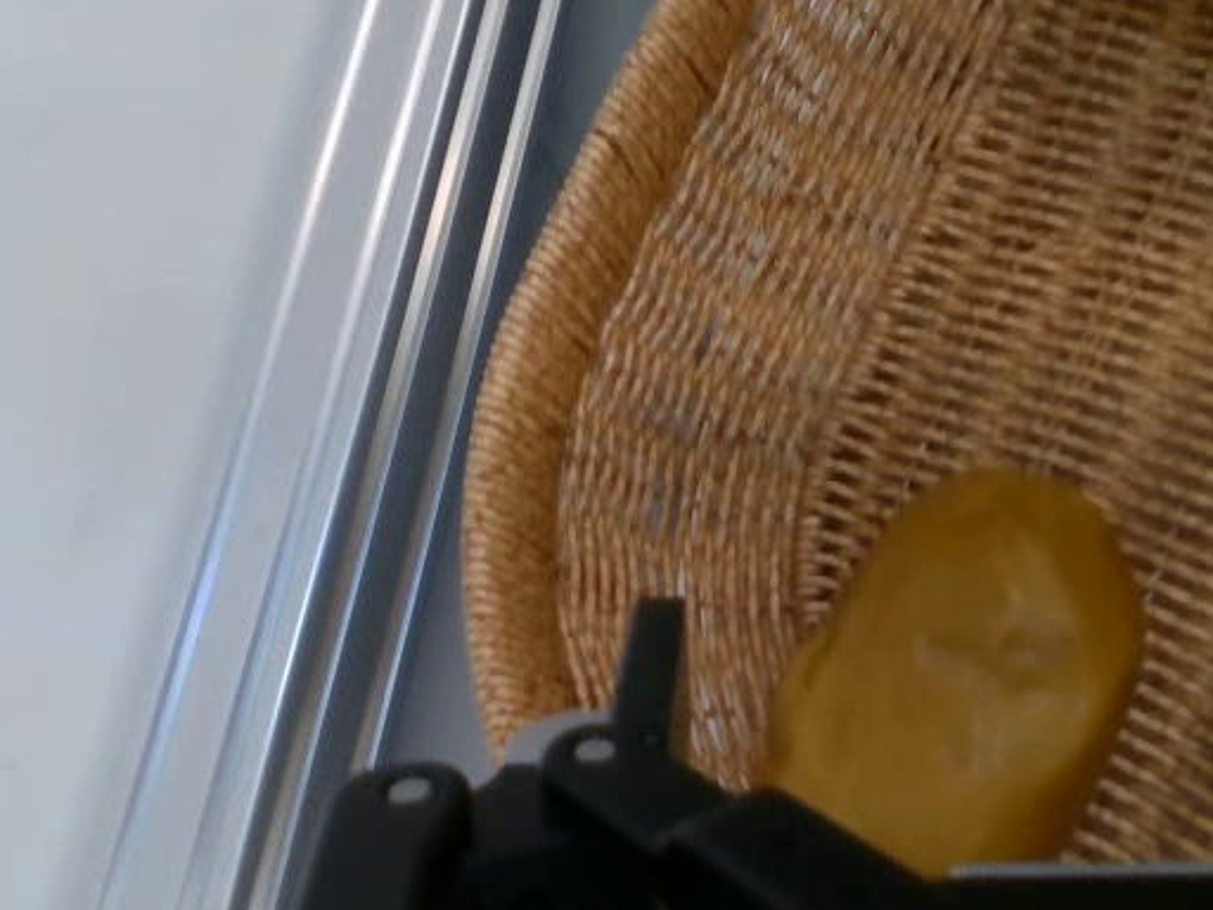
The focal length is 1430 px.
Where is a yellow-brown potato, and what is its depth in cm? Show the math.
Position in the image: (982, 641)
Edge pixels: (841, 597), (1110, 742)
Size in the image = √((1110 − 841)² + (742 − 597)²) = 306 px
True size ≈ 5.5 cm
Depth = focal length × true size ÷ size in the image = 1430 × 5.5 ÷ 306 = 25.7 cm
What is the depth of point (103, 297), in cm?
46.1
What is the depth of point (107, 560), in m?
0.450
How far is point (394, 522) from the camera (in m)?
0.451
